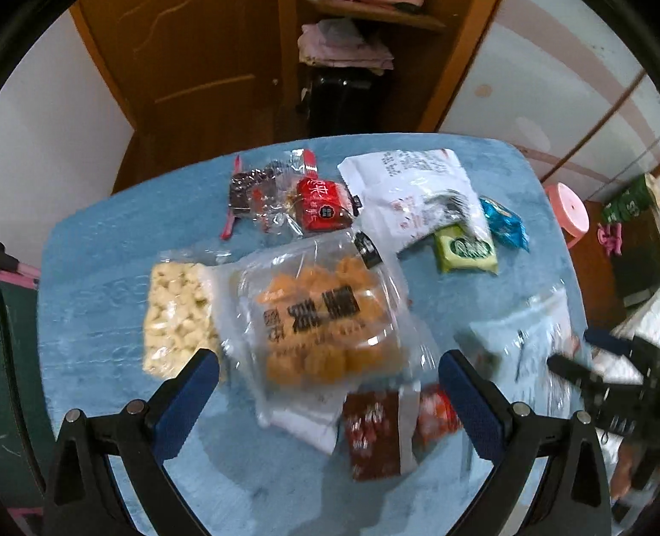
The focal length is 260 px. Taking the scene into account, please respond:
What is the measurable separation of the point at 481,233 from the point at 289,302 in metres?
0.166

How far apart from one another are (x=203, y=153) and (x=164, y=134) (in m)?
0.354

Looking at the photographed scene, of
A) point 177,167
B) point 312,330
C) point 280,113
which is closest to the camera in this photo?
point 312,330

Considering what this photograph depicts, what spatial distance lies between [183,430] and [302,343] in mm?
84

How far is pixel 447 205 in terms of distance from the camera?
177 millimetres

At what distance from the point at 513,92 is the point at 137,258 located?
901 millimetres

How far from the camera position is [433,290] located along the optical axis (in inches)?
8.03

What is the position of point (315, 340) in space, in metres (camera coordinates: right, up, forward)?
(-0.008, -0.040, 0.141)

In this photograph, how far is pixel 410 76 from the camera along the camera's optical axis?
0.586 metres

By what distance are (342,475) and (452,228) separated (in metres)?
0.220

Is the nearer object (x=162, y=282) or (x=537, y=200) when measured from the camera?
(x=162, y=282)

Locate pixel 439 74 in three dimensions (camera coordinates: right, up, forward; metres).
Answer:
(0.264, 0.466, 0.460)

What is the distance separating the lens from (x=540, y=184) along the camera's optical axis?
25.7 cm

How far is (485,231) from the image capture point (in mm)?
193

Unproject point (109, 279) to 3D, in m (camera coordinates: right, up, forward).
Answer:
(-0.212, -0.008, 0.187)

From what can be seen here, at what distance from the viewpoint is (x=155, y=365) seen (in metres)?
0.147

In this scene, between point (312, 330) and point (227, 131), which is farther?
point (227, 131)

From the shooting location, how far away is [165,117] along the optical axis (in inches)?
39.66

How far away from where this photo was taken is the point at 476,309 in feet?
0.662

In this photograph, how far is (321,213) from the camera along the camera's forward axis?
0.189 meters

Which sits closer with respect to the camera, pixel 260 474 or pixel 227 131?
pixel 260 474

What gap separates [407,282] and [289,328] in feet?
0.350

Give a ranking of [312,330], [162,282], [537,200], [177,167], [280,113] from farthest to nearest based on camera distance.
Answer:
[280,113] > [177,167] > [537,200] > [162,282] > [312,330]
